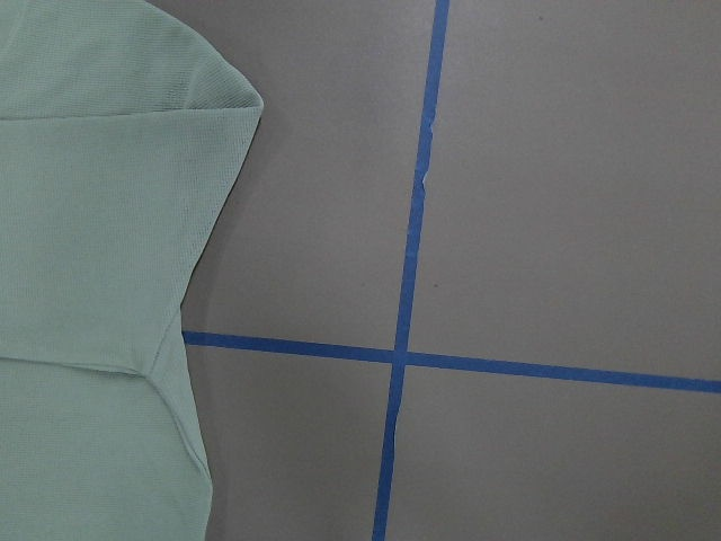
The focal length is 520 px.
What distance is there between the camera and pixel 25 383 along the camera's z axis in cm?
37.2

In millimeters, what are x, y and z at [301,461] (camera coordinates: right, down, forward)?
(-45, 144, 390)

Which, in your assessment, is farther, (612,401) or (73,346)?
(612,401)

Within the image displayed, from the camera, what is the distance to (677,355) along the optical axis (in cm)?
40.7

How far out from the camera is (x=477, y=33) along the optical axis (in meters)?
0.388

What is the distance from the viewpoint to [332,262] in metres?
0.387

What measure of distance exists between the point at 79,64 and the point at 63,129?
0.156ft

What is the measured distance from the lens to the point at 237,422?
38.6cm

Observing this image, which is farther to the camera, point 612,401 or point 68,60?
point 612,401

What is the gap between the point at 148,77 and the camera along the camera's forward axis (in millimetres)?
375

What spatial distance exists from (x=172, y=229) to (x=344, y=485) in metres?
0.228

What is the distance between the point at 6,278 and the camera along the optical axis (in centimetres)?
36.9

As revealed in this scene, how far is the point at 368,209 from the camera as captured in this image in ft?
1.271

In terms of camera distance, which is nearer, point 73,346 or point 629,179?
point 73,346

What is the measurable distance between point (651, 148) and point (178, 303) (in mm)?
375

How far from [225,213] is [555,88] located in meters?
0.265

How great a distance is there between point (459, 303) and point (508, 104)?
0.155 m

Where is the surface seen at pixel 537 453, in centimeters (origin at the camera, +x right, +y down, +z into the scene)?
(13.6, 14.3, 40.2)

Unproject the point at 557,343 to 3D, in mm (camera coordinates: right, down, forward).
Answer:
(150, 57, 400)

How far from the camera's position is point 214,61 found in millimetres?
376

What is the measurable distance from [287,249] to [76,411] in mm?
192
